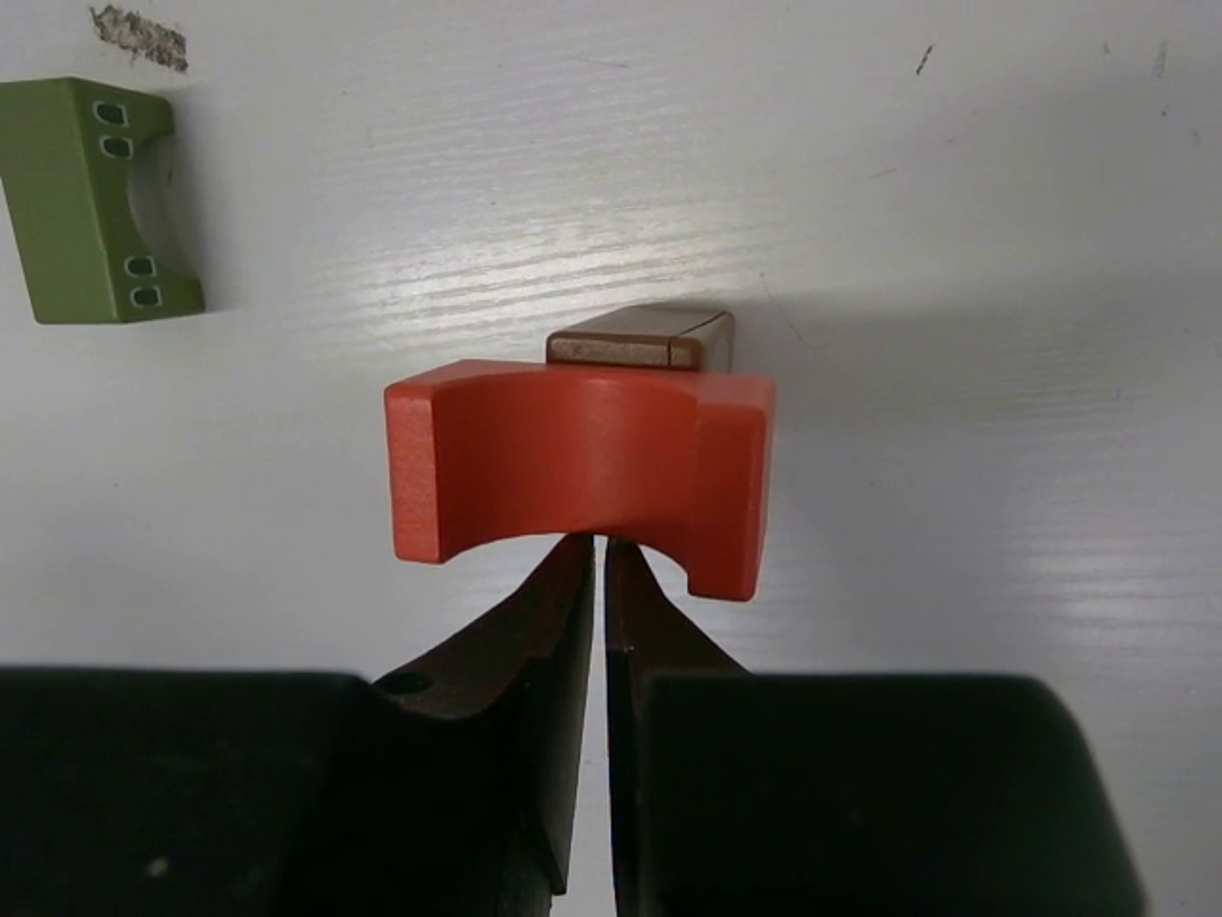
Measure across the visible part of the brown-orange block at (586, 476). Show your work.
Actual size ~ 5.7 cm
Edges: (391, 462), (766, 489)
Size in the image = sqrt((766 - 391)**2 + (489 - 462)**2) = 376 px
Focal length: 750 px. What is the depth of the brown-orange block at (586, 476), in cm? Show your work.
Depth = focal length * actual size / size in the image = 750 * 5.7 / 376 = 11.4 cm
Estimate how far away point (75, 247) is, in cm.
19.2
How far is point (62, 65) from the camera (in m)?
0.212
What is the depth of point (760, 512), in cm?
10.9
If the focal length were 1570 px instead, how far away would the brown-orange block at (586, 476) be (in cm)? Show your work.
Depth = focal length * actual size / size in the image = 1570 * 5.7 / 376 = 23.8 cm
